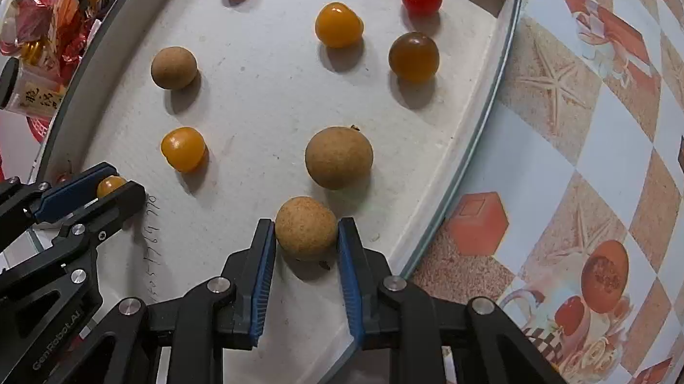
### After turning the image a quarter turn clockwise, would the tan rough-skinned round fruit at (339, 156) sit below or above the orange at (184, 148)? Return JSON.
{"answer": "below"}

### If this photo were flipped top-to-bottom, would the tan rough-skinned round fruit at (339, 156) appear to the left or right of the orange at (184, 148)? Return JSON.
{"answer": "right"}

